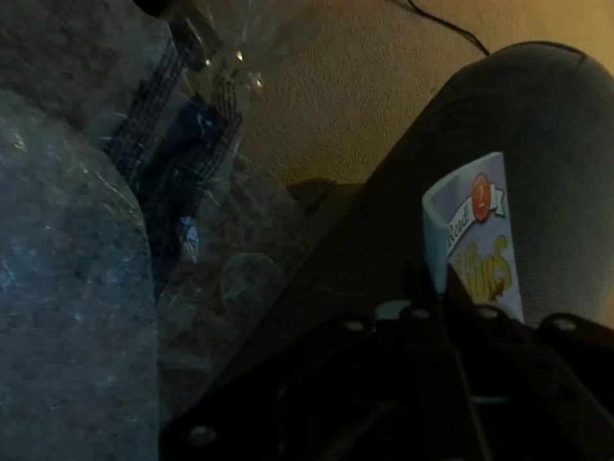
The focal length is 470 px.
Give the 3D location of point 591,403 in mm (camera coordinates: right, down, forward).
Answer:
(52, 32, 81)

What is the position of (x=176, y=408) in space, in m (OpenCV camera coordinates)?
(-0.082, 0.114, 0.307)

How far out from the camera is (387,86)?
1.194 m

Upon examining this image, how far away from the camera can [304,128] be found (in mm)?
1042

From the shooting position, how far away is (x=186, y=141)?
0.285m

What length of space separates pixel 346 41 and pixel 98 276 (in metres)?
0.997

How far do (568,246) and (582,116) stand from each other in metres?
0.117

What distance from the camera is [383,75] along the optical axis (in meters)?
1.187

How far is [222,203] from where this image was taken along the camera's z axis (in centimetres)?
31.8

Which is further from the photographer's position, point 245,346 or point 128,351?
point 245,346

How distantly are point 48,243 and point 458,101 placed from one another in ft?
1.059

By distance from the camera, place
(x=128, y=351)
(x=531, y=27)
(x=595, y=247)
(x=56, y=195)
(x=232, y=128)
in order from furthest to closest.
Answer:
(x=531, y=27) > (x=595, y=247) > (x=232, y=128) > (x=128, y=351) > (x=56, y=195)

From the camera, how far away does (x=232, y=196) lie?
324 millimetres

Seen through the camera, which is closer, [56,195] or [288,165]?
[56,195]

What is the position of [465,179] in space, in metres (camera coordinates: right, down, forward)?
(0.057, -0.018, 0.164)

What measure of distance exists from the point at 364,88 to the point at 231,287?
0.931m

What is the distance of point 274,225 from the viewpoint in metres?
0.344

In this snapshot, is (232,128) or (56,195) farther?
(232,128)

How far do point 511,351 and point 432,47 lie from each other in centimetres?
134.6

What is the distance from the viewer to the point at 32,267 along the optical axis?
9.60 inches

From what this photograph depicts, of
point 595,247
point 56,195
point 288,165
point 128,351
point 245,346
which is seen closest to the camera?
point 56,195

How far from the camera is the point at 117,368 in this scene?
0.273 meters

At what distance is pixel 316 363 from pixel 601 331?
0.072 meters
